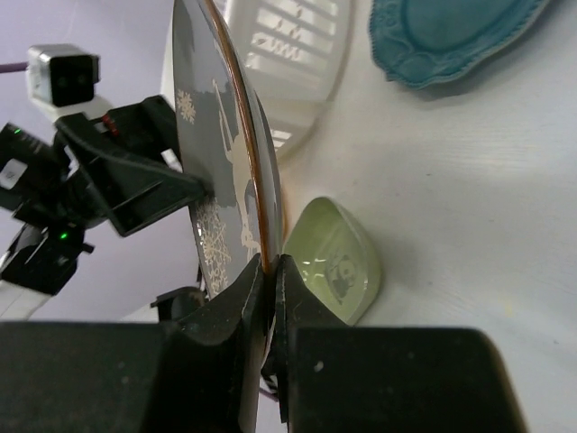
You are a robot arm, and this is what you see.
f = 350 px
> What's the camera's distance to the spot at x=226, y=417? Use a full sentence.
Along the camera's viewing axis, the spot at x=226, y=417 is 6.2 cm out.
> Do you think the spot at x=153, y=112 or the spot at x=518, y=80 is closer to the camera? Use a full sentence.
When the spot at x=153, y=112 and the spot at x=518, y=80 are compared by distance to the camera, the closer is the spot at x=518, y=80.
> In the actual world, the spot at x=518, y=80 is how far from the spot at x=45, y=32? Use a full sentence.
Measured in 3D, the distance from the spot at x=518, y=80 to the spot at x=45, y=32 is 75.1 cm.
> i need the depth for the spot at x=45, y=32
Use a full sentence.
The z-distance from the camera to the spot at x=45, y=32 is 62.8 cm.
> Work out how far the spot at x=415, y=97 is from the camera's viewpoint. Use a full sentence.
In this image, the depth of the spot at x=415, y=97 is roughly 32.9 cm.
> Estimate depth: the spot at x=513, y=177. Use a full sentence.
From the lens, the spot at x=513, y=177 is about 24.3 cm away.
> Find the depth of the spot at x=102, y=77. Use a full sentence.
The spot at x=102, y=77 sits 68.2 cm from the camera.
